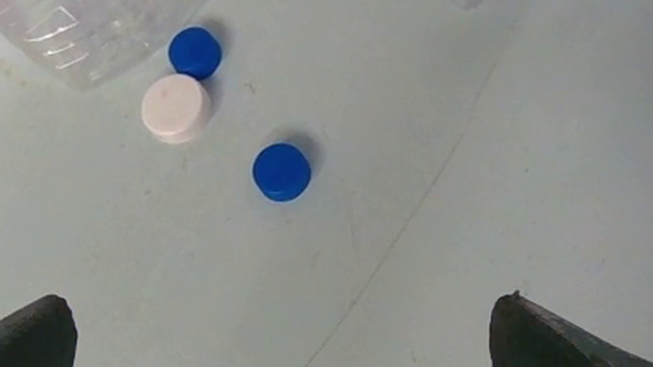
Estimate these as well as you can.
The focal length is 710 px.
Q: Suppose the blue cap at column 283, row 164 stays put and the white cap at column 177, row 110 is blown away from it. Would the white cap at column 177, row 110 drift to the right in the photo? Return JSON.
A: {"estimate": "no"}
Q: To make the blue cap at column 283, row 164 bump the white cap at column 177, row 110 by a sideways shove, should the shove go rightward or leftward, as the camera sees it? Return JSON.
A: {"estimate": "leftward"}
